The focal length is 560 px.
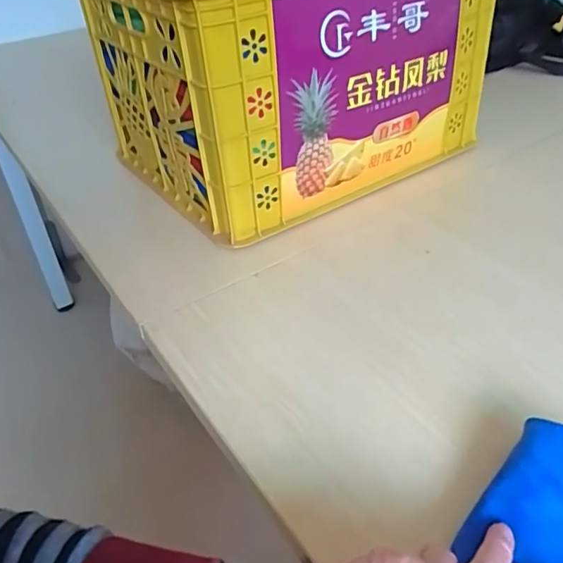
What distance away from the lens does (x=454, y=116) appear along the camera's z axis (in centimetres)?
84.3

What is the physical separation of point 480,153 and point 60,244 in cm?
183.6

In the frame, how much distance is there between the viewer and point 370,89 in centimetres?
69.4

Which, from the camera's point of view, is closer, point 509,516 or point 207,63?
point 509,516

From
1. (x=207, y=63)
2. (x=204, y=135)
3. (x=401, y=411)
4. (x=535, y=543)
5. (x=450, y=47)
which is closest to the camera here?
(x=535, y=543)

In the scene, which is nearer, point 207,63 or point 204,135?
point 207,63

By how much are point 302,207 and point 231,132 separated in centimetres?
15.5

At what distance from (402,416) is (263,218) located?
0.322 m

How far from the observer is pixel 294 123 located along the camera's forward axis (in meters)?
0.643

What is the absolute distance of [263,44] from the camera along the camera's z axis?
0.577 m

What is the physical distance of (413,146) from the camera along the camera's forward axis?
812 mm

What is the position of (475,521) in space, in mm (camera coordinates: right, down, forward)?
(123, 150, 361)

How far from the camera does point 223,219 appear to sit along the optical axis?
686 mm

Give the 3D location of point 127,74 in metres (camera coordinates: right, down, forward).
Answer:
(-0.213, -0.288, 0.760)

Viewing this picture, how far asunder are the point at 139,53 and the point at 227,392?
464mm

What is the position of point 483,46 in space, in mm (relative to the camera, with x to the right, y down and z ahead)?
(303, -353, 809)

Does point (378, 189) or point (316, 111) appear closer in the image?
point (316, 111)

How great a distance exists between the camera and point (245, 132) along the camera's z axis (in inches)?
24.48

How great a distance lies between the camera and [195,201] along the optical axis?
74.7 centimetres

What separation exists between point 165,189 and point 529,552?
64.7 centimetres

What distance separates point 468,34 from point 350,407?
1.921 ft

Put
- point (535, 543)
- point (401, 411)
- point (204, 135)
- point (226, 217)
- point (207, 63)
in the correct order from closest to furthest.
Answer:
point (535, 543)
point (401, 411)
point (207, 63)
point (204, 135)
point (226, 217)

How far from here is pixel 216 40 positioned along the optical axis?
55.3 cm
